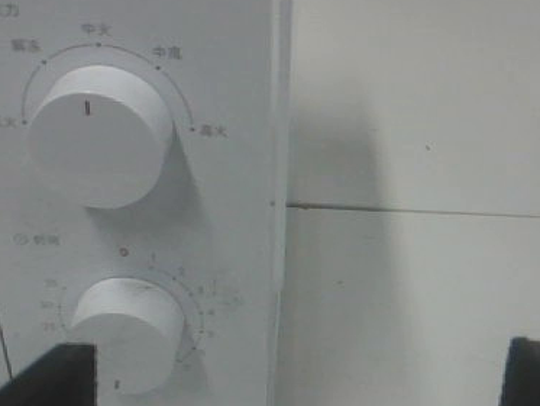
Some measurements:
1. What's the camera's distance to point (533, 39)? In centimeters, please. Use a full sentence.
The camera sees point (533, 39) at a depth of 84.0 centimeters.
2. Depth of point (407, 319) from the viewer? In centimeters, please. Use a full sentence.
The distance between the lens and point (407, 319) is 41.8 centimeters.
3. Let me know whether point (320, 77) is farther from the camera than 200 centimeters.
no
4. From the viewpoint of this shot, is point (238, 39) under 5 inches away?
no
